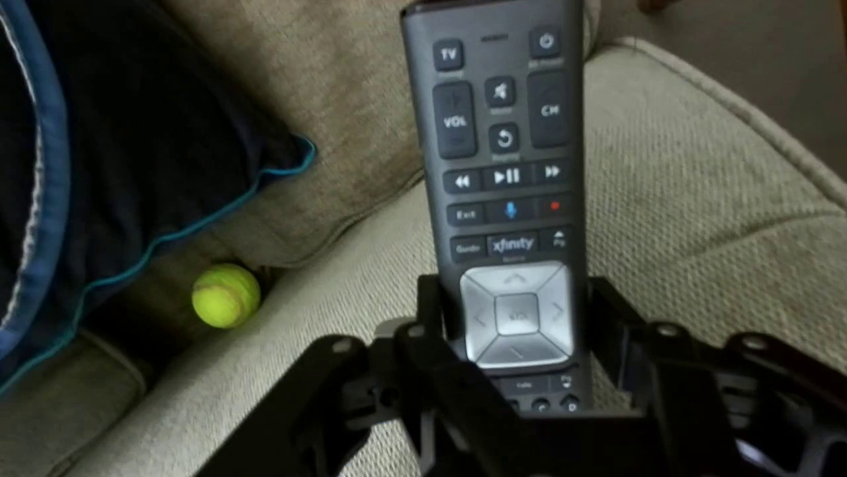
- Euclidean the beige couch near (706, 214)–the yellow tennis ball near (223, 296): 0.41 meters
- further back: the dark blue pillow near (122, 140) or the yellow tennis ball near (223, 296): The yellow tennis ball
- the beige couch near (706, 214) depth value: 0.21 meters
